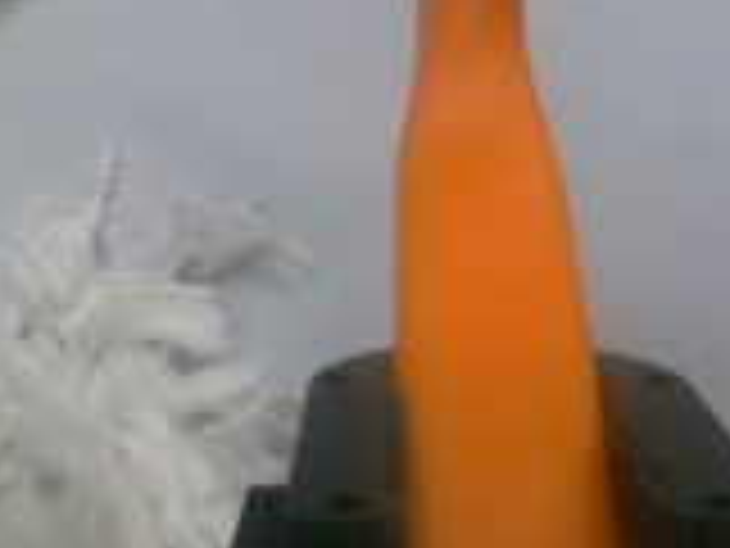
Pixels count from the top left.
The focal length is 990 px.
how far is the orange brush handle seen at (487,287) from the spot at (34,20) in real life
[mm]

Best guess: 204mm.

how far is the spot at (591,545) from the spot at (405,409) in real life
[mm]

Best guess: 25mm.

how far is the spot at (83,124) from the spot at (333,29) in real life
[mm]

Best guess: 69mm.

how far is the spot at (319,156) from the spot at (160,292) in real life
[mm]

Best guess: 52mm.

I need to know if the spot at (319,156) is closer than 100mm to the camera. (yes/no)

No.

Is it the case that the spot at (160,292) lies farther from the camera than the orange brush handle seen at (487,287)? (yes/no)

Yes.

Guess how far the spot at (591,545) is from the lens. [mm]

Its depth is about 88mm.

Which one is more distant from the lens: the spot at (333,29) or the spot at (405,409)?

My answer is the spot at (333,29).

